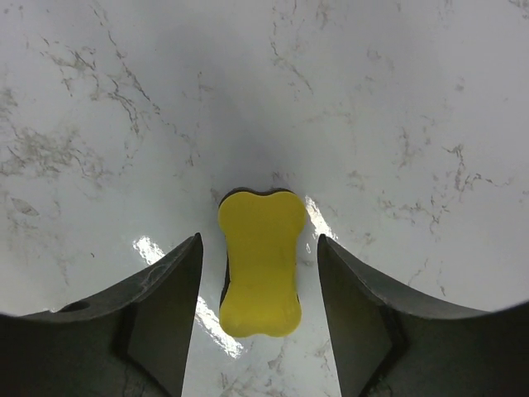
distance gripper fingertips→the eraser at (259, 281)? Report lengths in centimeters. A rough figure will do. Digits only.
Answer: 2
